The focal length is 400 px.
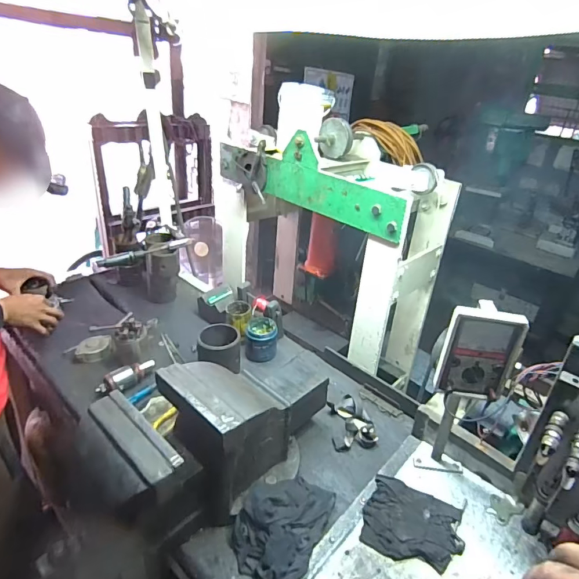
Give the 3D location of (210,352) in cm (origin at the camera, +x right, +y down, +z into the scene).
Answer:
(-20.0, 16.3, 110.6)

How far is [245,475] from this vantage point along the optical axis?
2.616 ft

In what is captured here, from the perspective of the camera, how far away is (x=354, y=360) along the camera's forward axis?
4.390 feet

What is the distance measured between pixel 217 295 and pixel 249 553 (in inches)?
31.54

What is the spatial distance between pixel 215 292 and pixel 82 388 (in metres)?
0.48

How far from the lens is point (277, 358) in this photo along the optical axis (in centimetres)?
125.1

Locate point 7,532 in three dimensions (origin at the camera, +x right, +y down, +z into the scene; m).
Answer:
(-0.755, 0.656, 1.204)

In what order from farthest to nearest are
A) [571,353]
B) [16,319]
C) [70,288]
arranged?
[70,288] → [16,319] → [571,353]

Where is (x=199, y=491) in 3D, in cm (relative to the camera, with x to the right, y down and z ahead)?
(-15.5, 36.3, 76.3)

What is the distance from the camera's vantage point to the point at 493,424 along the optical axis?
1.58 metres

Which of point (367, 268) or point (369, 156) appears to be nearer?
point (367, 268)

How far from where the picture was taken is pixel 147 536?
0.68 meters

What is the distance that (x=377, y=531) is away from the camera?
0.76m

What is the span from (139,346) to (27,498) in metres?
0.52

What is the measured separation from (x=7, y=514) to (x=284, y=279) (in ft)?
4.09

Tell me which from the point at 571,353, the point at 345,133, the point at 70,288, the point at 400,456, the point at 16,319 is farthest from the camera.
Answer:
the point at 70,288

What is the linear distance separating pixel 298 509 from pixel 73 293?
118.6 centimetres

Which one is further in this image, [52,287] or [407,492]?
[52,287]

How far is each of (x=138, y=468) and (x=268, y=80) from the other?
253.9 cm

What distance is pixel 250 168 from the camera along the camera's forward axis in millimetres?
1353

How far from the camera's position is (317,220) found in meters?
1.43

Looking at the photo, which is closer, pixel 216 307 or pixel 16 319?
pixel 16 319

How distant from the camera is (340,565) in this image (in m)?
0.72
